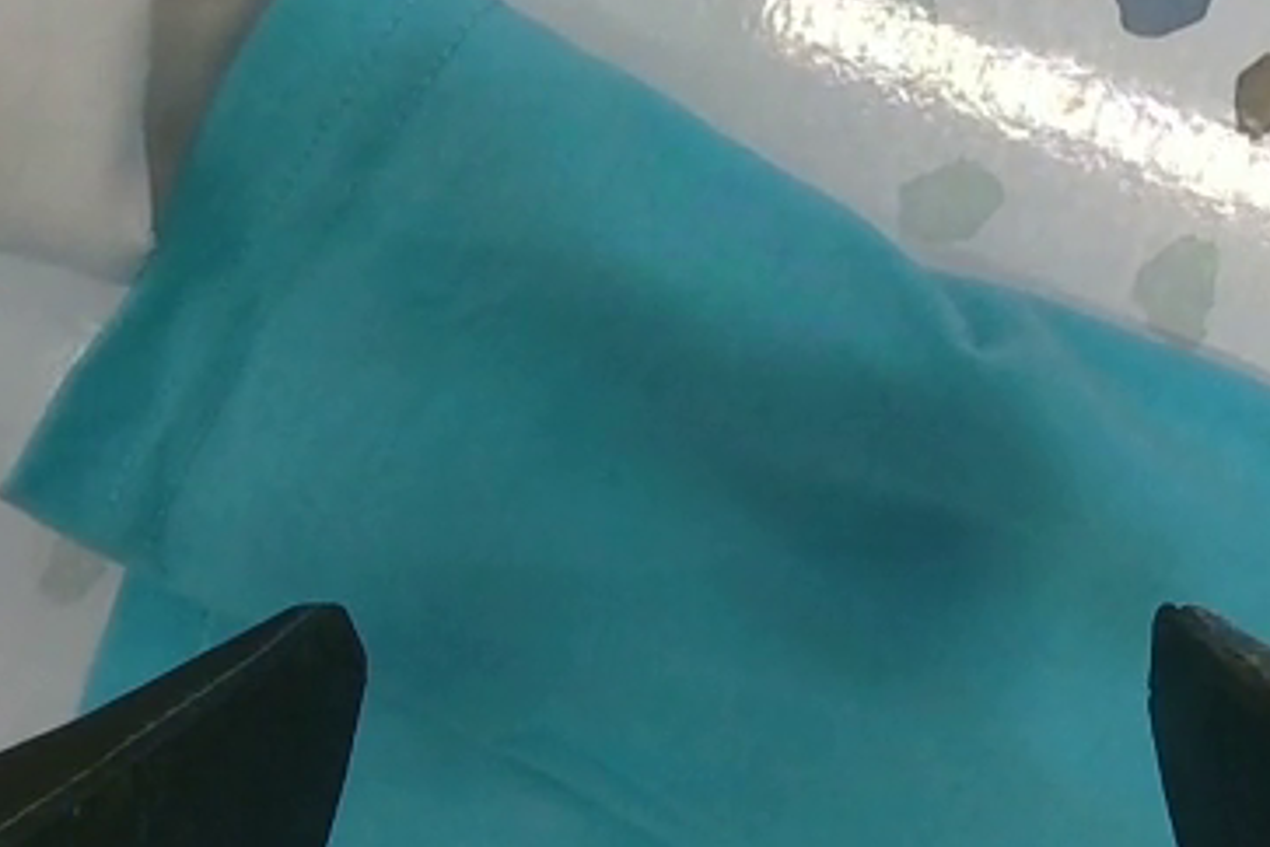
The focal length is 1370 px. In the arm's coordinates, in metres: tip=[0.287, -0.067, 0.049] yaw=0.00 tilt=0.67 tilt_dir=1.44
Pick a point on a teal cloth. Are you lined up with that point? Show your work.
Teal cloth: pixel (750, 540)
Going straight down, the gripper lands at: (729, 545)
Offset right in the picture ~ 0.003 m
Offset up in the picture ~ 0.000 m
Picture right, in the arm's axes = (cos(yaw), sin(yaw)) = (cos(0.00), sin(0.00)) = (1.000, 0.000)
Picture up, in the arm's axes = (-sin(yaw), cos(yaw)) = (0.000, 1.000)
Move = offset right * picture right + offset up * picture up = 0.003 * (1.000, 0.000) + 0.000 * (0.000, 1.000) = (0.003, 0.000) m
Goal = tip + move = (0.287, -0.067) + (0.003, 0.000) = (0.290, -0.067) m
Length of the move = sqrt(0.003**2 + 0.000**2) = 0.003 m
Lined up (within 0.02 m)? 0.003 < 0.02, so yes
